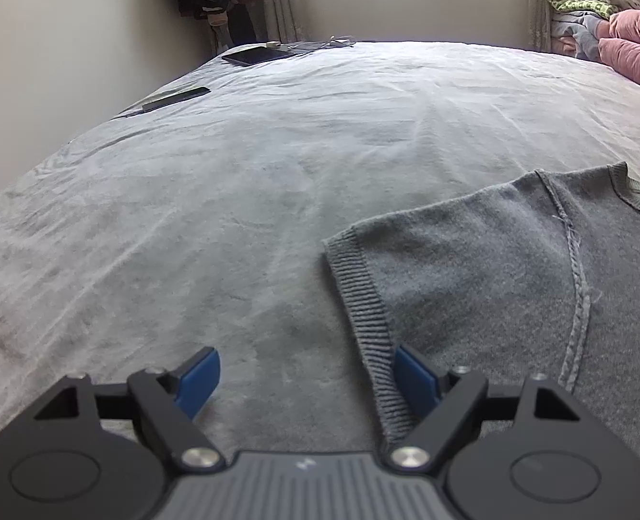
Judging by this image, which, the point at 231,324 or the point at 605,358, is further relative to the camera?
the point at 231,324

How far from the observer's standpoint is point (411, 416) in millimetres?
128

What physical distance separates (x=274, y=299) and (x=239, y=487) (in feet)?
0.471

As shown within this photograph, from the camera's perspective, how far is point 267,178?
1.024ft

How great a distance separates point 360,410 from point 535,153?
315mm

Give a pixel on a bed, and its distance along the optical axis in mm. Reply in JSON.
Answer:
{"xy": [213, 218], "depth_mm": 271}

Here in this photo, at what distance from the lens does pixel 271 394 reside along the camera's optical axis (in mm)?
150

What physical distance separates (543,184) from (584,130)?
25.2 centimetres

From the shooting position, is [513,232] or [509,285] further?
[513,232]

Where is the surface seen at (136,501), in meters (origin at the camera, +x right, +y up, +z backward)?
(-0.032, -0.042, -0.046)

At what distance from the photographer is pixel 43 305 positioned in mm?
213

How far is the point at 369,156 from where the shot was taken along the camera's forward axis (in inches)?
12.71

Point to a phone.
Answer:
(176, 98)

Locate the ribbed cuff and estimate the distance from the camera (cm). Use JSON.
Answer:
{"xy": [368, 329], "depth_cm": 16.8}

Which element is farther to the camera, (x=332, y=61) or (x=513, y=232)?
(x=332, y=61)

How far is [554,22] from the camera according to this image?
54.56 inches

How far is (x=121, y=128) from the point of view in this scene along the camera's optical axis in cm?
60.2

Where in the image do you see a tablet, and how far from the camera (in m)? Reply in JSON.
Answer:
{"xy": [257, 54], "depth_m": 1.090}

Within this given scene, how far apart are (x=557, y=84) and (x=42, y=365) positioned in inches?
35.48

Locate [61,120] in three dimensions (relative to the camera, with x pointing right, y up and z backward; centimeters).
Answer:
(-103.7, 57.6, -109.8)

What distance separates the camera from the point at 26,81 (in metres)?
0.876
